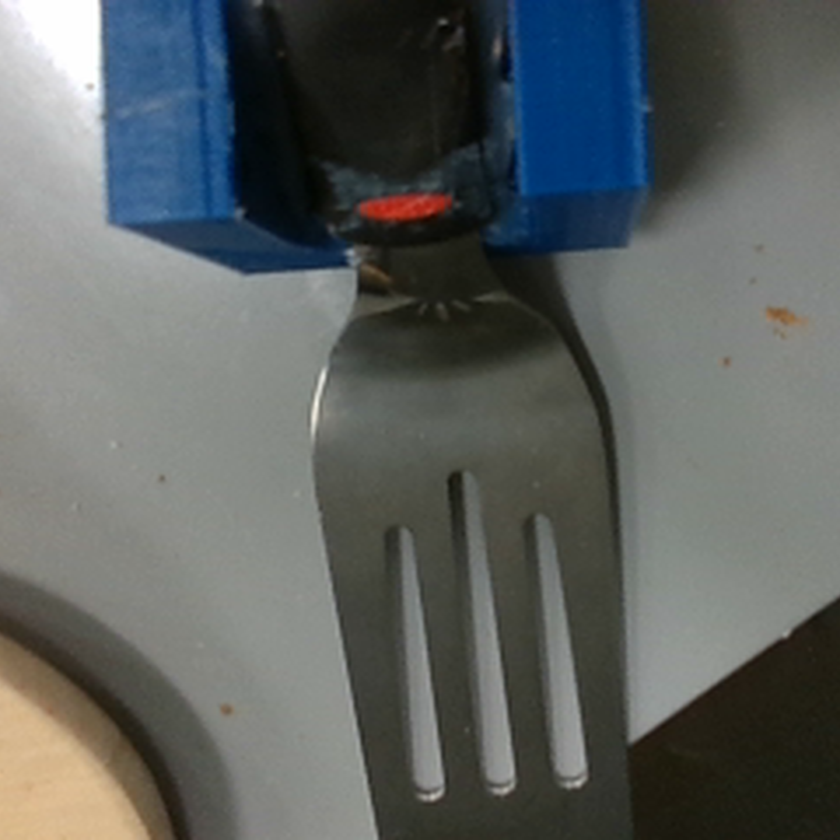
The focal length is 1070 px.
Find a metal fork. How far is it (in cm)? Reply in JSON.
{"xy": [463, 467], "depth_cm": 15.4}
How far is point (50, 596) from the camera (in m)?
0.165
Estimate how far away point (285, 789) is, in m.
0.176
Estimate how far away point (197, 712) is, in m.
0.171
